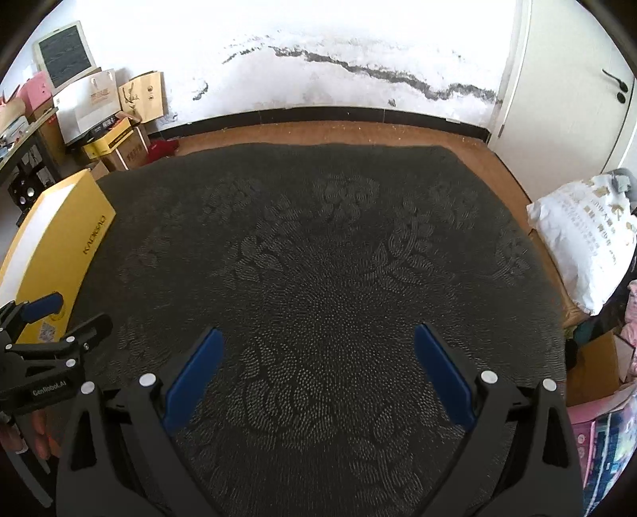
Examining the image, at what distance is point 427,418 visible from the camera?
16.1cm

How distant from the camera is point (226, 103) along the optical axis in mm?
1242

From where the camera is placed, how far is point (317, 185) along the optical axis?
1.057 feet

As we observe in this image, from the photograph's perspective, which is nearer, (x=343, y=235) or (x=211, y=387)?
(x=211, y=387)

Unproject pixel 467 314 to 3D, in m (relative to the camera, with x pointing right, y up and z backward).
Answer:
(0.149, -0.055, -0.212)

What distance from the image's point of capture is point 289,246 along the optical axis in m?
0.264

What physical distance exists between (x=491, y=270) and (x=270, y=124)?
5.036ft

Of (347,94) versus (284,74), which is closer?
(284,74)

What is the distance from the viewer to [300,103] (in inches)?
50.19

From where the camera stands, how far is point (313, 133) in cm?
127.6

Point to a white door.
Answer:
(577,80)

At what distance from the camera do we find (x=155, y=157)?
1.180 meters

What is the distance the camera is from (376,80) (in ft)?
3.707

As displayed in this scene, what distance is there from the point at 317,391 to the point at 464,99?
1.762 m

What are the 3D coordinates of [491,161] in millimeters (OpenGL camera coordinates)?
(1094, 636, -1186)

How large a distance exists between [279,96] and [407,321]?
59.38 inches

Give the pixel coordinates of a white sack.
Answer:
(585, 239)

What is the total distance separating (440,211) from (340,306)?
0.192m

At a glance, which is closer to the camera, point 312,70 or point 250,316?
point 250,316
